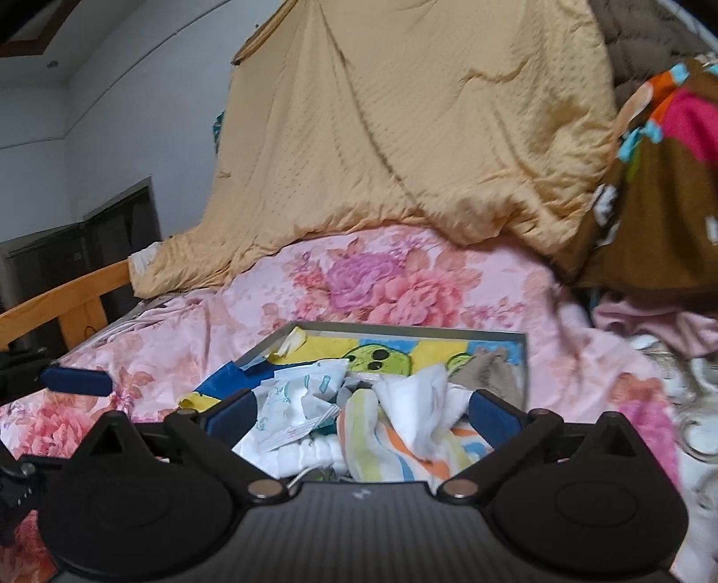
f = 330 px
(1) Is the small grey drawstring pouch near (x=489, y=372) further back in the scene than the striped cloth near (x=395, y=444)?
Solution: Yes
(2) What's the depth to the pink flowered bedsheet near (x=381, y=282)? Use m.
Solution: About 0.541 meters
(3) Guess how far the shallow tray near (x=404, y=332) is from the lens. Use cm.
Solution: About 45.8 centimeters
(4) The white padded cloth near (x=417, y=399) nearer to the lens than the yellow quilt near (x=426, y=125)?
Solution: Yes
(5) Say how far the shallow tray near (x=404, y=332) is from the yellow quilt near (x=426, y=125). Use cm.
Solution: About 53.8 centimeters
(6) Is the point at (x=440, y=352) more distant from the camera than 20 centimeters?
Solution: Yes
